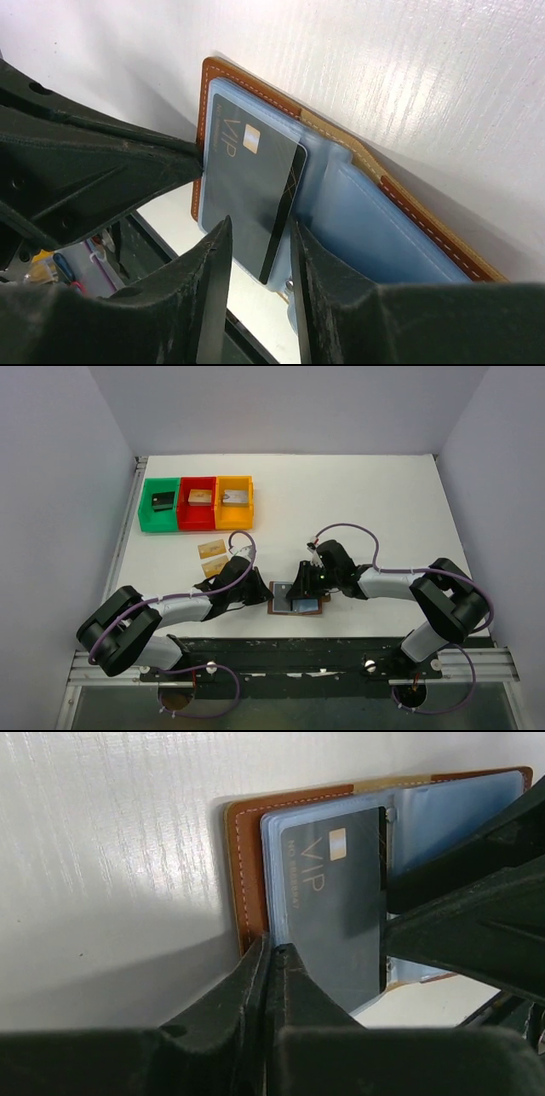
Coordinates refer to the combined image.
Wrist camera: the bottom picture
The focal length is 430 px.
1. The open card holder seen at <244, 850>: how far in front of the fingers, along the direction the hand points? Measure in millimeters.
Around 21 millimeters
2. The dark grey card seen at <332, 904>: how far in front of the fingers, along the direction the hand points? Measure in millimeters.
Around 24 millimeters
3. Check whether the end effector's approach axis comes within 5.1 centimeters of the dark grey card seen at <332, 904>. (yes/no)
Yes
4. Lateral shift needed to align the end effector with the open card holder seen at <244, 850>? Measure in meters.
0.011 meters to the left
